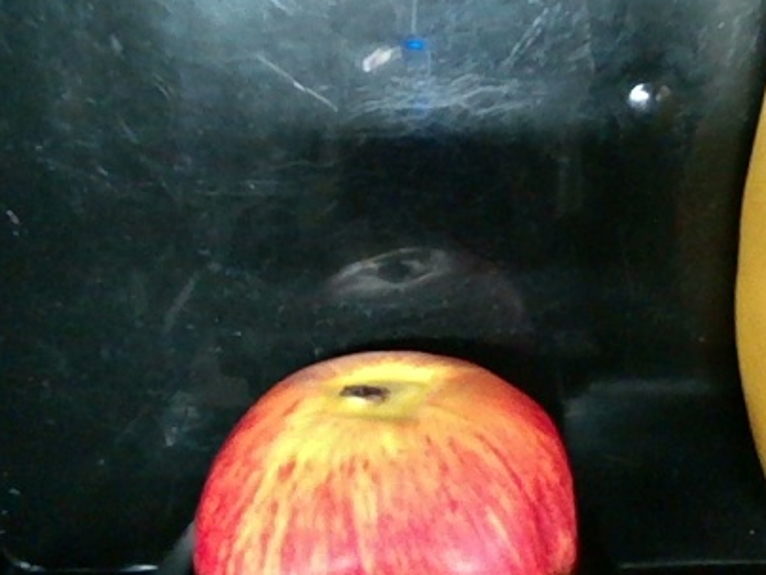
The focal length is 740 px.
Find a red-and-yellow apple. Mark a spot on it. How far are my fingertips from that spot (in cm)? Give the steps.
Where the fingertips would meet: at (397, 538), depth ≈ 16.4 cm
Red-and-yellow apple: at (385, 517), depth ≈ 11.2 cm
Ahead = object depth − fingertip depth = 11.2 − 16.4 = -5.2 cm
Right of the fingertips ≈ 0.1 cm
Down from the fingertips ≈ -2.3 cm
Distance = √(ahead² + right² + down²) = √((-5.2)² + 0.1² + (-2.3)²) = 5.7 cm
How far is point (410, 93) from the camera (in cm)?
14.2
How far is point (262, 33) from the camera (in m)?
0.14
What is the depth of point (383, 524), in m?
0.11
